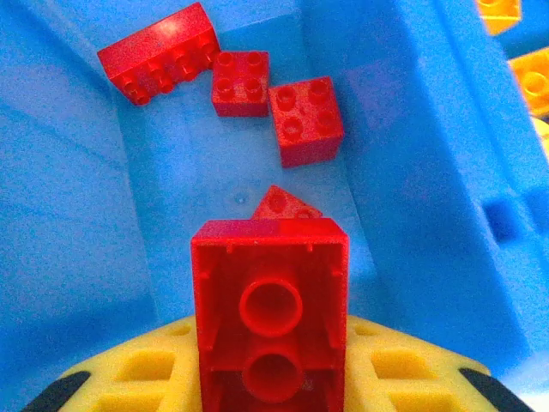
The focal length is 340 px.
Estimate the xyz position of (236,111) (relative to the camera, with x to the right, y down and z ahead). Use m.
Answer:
(-0.020, -0.056, 0.198)

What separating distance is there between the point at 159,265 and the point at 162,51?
0.387ft

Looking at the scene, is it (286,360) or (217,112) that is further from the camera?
(217,112)

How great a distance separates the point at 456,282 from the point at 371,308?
87 mm

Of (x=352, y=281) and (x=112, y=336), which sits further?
(x=352, y=281)

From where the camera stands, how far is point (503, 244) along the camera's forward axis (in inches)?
3.16

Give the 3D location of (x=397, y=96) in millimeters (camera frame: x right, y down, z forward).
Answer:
(41, -36, 108)

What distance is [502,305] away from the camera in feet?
0.270

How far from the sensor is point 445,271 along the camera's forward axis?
107 millimetres

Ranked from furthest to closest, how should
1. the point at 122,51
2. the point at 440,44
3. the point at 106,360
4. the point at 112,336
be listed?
1. the point at 122,51
2. the point at 112,336
3. the point at 440,44
4. the point at 106,360

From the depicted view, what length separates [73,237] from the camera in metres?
0.136

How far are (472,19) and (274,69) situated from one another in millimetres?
133

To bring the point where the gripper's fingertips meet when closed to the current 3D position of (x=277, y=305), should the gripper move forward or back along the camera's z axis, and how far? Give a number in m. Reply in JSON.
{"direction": "back", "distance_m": 0.017}

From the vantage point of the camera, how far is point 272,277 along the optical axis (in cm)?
6.9

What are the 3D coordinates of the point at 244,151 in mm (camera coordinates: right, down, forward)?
(-15, -33, 202)

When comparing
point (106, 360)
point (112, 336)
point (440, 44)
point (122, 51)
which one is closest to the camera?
point (106, 360)

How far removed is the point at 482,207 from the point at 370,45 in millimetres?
70

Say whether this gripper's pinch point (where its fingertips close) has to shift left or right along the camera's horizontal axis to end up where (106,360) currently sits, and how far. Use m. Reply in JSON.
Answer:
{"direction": "left", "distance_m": 0.033}

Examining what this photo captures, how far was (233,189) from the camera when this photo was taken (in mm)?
198

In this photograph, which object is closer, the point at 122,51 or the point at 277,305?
the point at 277,305

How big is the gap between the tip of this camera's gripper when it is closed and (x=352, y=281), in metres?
0.103

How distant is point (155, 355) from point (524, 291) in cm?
8.5

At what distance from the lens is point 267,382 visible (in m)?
0.073

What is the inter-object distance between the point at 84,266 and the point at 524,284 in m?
0.148

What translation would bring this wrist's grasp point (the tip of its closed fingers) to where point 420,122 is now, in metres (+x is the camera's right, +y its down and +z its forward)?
(0.043, -0.060, 0.004)

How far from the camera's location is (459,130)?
0.086 metres

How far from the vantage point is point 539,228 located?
0.080m
